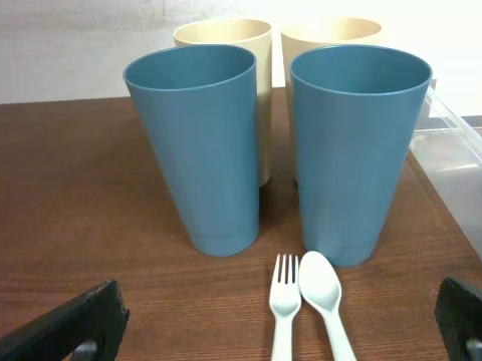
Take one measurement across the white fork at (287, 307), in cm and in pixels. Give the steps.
Physical size ≈ 2.3 cm
Edge pixels: (270, 307), (299, 307)
Size in pixels = 299 - 270 = 29 px
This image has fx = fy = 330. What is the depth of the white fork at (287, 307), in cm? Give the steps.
Distance from the camera = focal length · physical size / size in pixels = 330 · 2.3 / 29 = 26.2 cm
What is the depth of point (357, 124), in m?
0.189
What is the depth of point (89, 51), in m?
0.543
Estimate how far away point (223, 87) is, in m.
0.199
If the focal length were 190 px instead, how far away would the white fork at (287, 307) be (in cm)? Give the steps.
Distance from the camera = focal length · physical size / size in pixels = 190 · 2.3 / 29 = 15.1 cm
